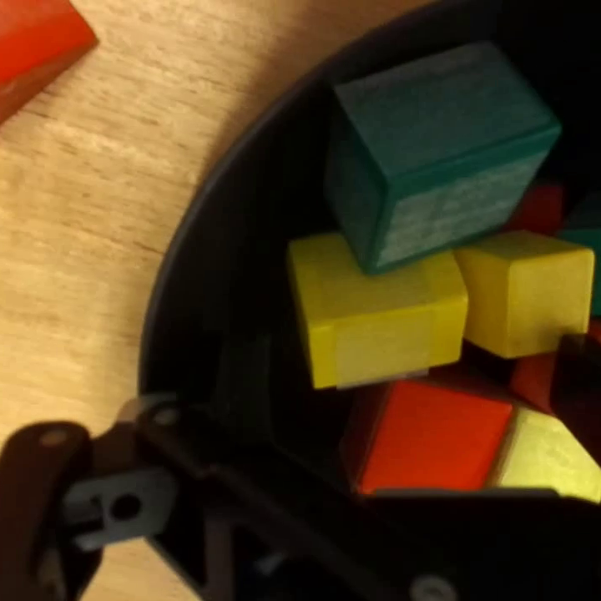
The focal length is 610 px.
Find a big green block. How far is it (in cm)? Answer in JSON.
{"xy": [441, 159], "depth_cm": 12.3}
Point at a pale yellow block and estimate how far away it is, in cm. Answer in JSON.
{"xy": [551, 458], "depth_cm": 17.5}
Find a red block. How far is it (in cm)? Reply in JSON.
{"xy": [441, 439], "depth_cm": 17.4}
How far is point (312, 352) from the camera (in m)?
0.152
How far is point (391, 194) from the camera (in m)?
0.125
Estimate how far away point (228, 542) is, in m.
0.096
